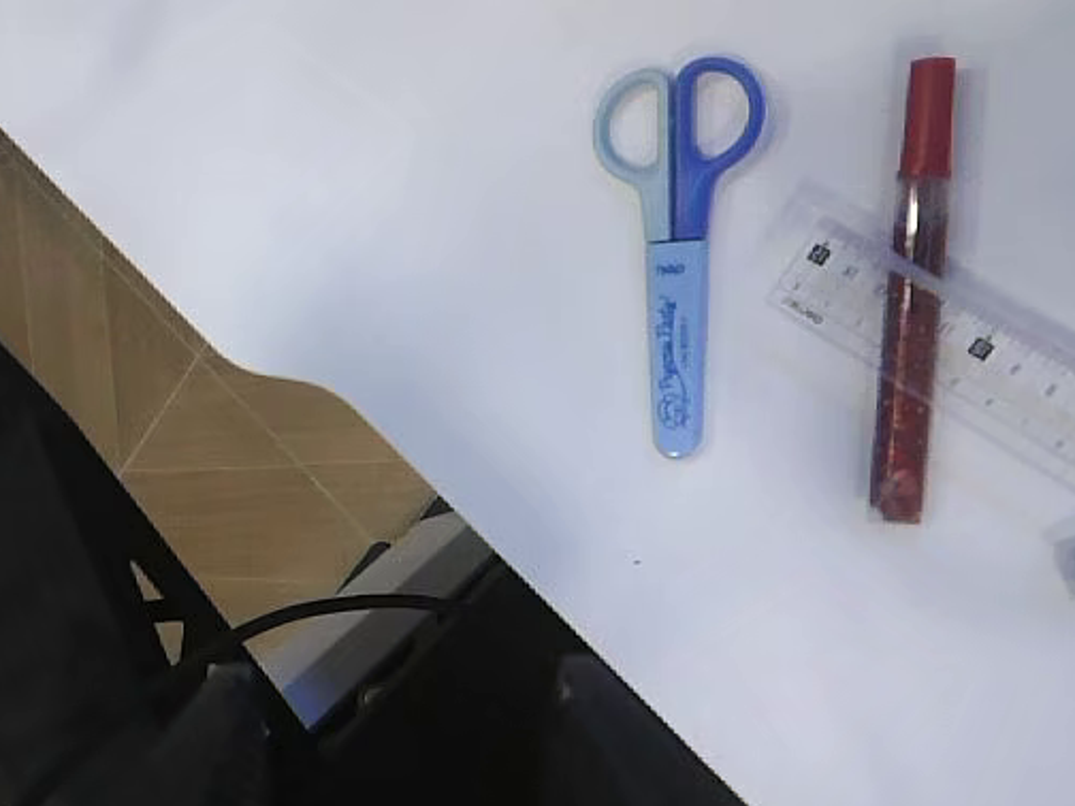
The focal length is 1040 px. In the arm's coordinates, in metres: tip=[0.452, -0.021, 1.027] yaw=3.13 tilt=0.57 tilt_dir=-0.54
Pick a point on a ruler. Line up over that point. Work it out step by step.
Ruler: at (1012, 372)
Spot straight below the gripper: (753, 452)
Gap right in the picture ~ 0.067 m
Gap up in the picture ~ 0.028 m
Picture right, in the arm's axes = (cos(yaw), sin(yaw)) = (cos(3.13), sin(3.13)) = (-1.000, 0.012)
Picture up, in the arm's axes = (-sin(yaw), cos(yaw)) = (-0.012, -1.000)
Move = gap right * picture right + gap up * picture up = 0.067 * (-1.000, 0.012) + 0.028 * (-0.012, -1.000) = (-0.067, -0.027) m
Target = tip + move = (0.452, -0.021) + (-0.067, -0.027) = (0.385, -0.048) m
Distance to move = sqrt((-0.067)**2 + (-0.027)**2) = 0.072 m
Lined up to begin with (within 0.02 m)? 0.072 >= 0.02, so no
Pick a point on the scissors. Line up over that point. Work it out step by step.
Scissors: at (675, 186)
Spot straight below the gripper: (753, 452)
Gap right in the picture ~ -0.027 m
Gap up in the picture ~ 0.083 m
Picture right, in the arm's axes = (cos(yaw), sin(yaw)) = (cos(3.13), sin(3.13)) = (-1.000, 0.012)
Picture up, in the arm's axes = (-sin(yaw), cos(yaw)) = (-0.012, -1.000)
Move = gap right * picture right + gap up * picture up = -0.027 * (-1.000, 0.012) + 0.083 * (-0.012, -1.000) = (0.026, -0.083) m
Target = tip + move = (0.452, -0.021) + (0.026, -0.083) = (0.478, -0.104) m
Distance to move = sqrt(0.026**2 + (-0.083)**2) = 0.087 m
Lined up to begin with (within 0.02 m)? 0.087 >= 0.02, so no
